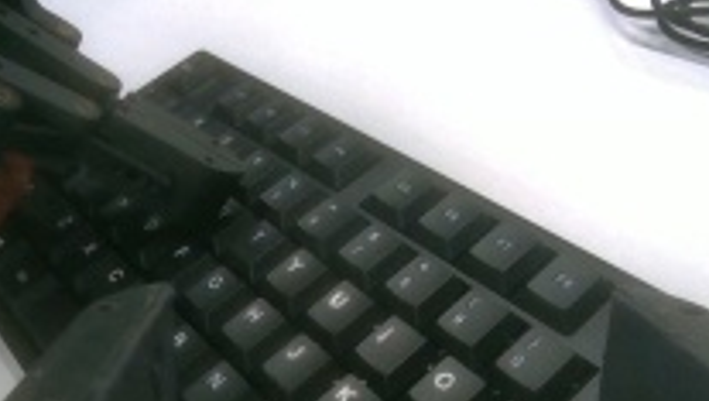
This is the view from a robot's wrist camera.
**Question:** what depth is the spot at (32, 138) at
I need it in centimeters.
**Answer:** About 19.3 cm.

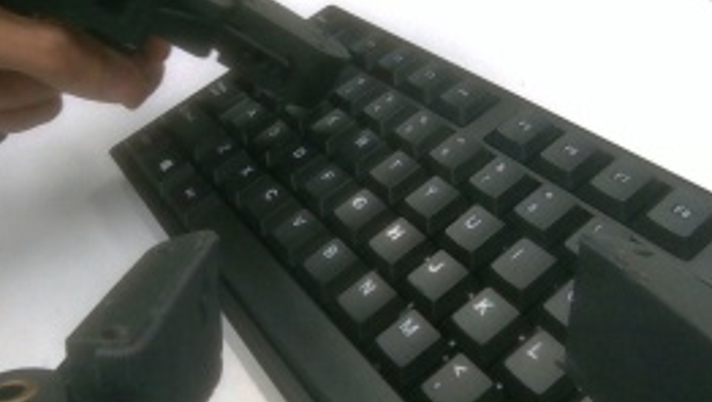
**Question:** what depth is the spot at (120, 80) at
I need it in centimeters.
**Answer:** About 19.9 cm.

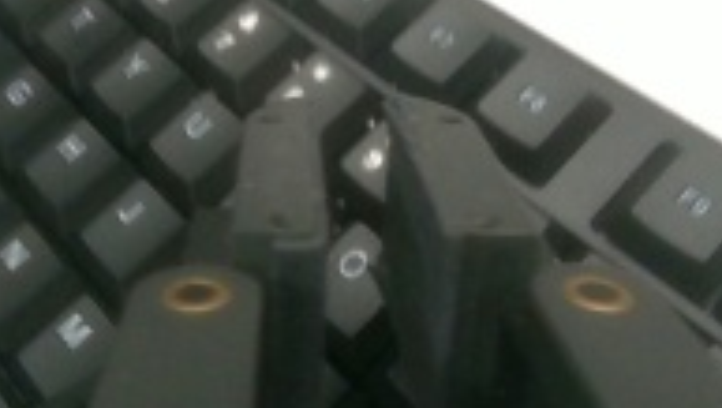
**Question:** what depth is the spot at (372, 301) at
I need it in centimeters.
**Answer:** About 11.6 cm.

